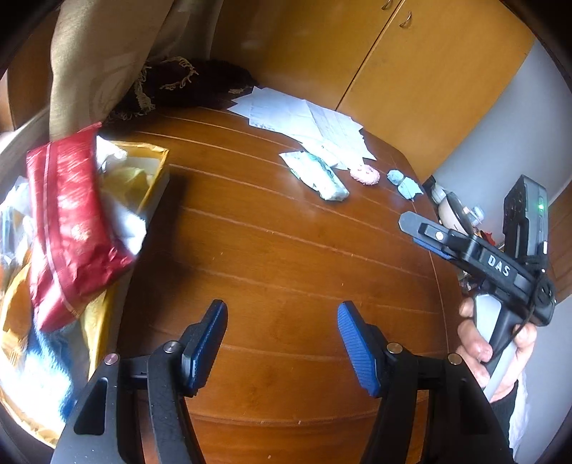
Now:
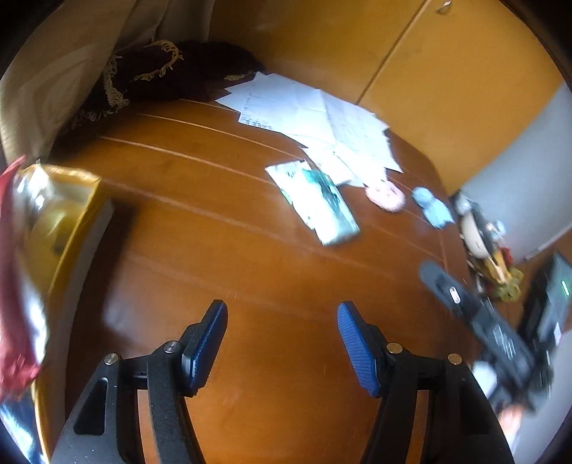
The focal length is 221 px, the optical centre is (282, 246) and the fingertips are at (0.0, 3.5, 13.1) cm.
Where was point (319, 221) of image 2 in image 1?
[321, 185]
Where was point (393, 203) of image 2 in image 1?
[371, 178]
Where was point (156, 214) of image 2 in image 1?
[203, 182]
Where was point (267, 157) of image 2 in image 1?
[275, 149]
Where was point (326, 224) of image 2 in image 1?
[327, 186]
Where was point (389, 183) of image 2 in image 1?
[367, 166]
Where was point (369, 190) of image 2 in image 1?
[352, 171]
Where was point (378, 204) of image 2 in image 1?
[360, 180]
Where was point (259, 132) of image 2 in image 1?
[266, 133]
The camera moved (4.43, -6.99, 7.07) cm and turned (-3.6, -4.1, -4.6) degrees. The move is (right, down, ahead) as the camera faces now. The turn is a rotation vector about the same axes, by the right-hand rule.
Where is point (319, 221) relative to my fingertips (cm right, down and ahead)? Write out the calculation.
In image 1: (321, 185)
Lens distortion: too large to triangulate
Estimated depth ≈ 19.2 cm
Right of the camera = (x - centre x) × depth / focal length = (319 - 282) × 19.2 / 221 = 3.2 cm
Down from the camera = (y - centre y) × depth / focal length = (221 - 246) × 19.2 / 221 = -2.2 cm
Offset = (right, down, depth) - fingertips = (3.2, -2.2, 19.2) - (0.0, 3.5, 13.1) = (3.2, -5.7, 6.1) cm
Would closing now pinch that exact spot? no
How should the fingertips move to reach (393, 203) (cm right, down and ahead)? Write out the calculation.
In image 1: (371, 178)
Lens distortion: too large to triangulate
Estimated depth ≈ 25.8 cm
Right of the camera ≈ 14.5 cm
Down from the camera ≈ -5.6 cm
Offset = (right, down, depth) - fingertips = (14.5, -5.6, 25.8) - (0.0, 3.5, 13.1) = (14.5, -9.1, 12.7) cm
Would closing now pinch that exact spot? no
